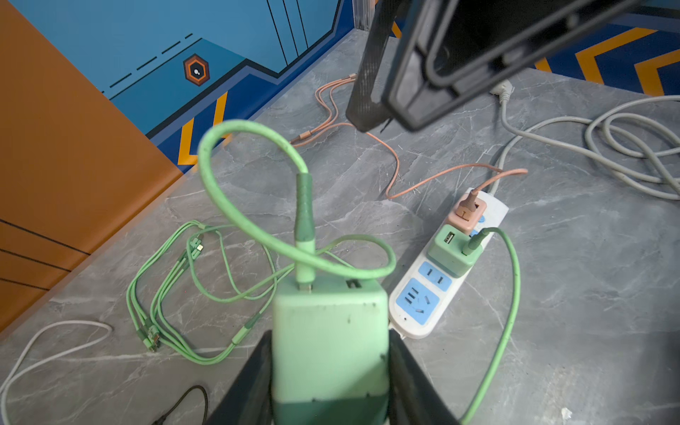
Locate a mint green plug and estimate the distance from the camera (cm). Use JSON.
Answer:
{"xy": [331, 353], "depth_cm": 7.9}

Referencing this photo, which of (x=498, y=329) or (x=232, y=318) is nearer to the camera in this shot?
(x=498, y=329)

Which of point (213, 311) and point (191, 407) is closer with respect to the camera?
point (191, 407)

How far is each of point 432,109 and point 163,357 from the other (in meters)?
0.387

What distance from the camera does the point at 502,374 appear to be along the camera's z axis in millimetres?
237

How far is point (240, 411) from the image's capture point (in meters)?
0.060

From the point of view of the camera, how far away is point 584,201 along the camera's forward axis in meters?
0.307

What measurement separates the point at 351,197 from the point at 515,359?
257 mm

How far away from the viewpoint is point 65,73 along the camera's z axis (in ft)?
1.014

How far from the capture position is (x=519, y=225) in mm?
306

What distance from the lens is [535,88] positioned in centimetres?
41.7

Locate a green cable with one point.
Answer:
(235, 155)

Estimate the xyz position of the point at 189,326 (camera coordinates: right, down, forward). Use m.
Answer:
(-0.188, 0.145, 0.312)

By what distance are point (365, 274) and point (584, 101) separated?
0.528 meters

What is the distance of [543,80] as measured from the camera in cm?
42.3

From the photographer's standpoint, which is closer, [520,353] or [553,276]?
[520,353]

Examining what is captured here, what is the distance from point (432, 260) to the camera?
10.76 inches

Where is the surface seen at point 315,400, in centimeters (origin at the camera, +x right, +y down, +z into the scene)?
(-0.6, 5.9, 7.8)

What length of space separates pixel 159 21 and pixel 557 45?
19.10 inches
